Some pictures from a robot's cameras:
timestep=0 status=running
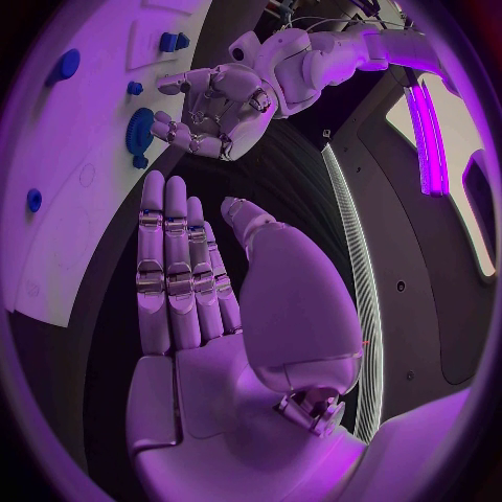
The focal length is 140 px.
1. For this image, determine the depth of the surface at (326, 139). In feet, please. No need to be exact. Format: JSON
{"result_ft": 8}
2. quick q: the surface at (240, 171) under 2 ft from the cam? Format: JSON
{"result": false}
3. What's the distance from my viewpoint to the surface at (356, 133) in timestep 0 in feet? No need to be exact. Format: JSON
{"result_ft": 6}
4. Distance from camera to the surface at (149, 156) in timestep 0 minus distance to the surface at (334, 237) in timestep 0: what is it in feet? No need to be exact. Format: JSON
{"result_ft": -4}
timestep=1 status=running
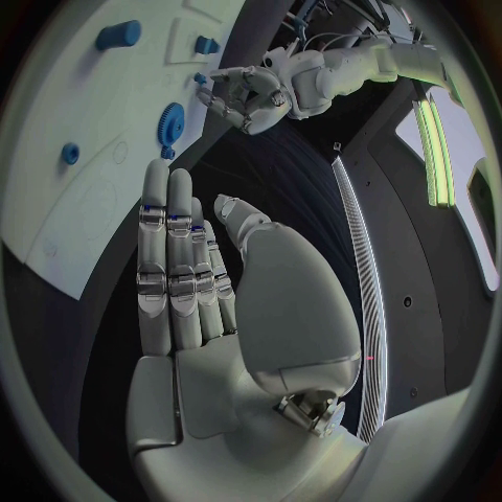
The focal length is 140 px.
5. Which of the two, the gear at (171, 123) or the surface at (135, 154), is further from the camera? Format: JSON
{"result": "gear at (171, 123)"}
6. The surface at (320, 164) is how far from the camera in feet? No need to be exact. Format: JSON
{"result_ft": 7}
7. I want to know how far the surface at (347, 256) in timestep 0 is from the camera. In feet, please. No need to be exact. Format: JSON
{"result_ft": 5}
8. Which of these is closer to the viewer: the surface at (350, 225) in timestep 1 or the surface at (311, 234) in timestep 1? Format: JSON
{"result": "surface at (311, 234) in timestep 1"}
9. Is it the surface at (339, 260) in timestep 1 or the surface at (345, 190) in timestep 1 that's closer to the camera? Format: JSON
{"result": "surface at (339, 260) in timestep 1"}
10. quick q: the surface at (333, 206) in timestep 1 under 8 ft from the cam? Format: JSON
{"result": true}
